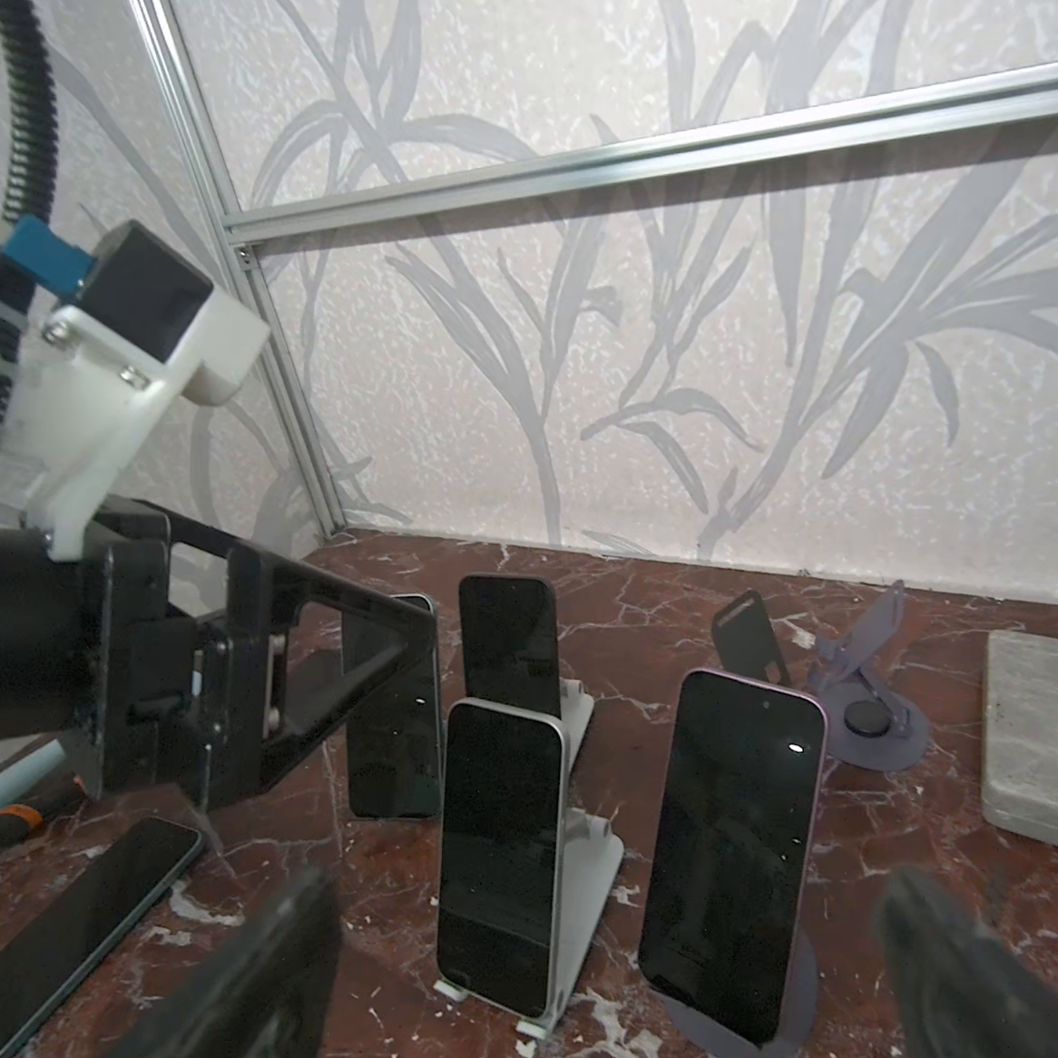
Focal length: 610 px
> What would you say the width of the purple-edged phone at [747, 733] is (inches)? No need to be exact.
3
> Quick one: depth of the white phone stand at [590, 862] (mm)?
392
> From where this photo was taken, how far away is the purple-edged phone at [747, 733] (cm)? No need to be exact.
28
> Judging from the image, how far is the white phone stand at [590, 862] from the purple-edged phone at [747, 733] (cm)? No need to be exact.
17
